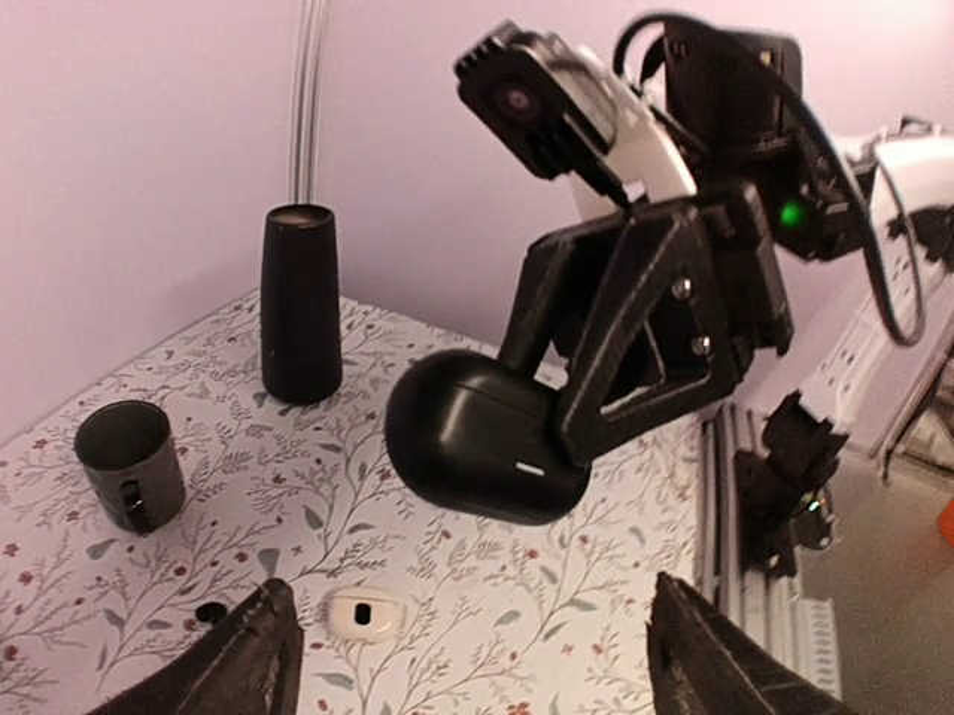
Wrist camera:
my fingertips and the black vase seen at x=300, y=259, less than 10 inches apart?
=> No.
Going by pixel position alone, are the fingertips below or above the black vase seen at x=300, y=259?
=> Below.
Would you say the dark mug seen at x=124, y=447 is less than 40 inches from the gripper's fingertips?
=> Yes.
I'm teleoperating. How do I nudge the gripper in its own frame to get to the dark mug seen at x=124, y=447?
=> Left by 12.7 inches / down by 6.3 inches / forward by 9.8 inches.
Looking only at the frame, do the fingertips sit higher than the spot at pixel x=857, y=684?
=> Yes.
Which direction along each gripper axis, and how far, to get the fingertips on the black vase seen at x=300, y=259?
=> Left by 6.7 inches / down by 1.4 inches / forward by 15.9 inches.
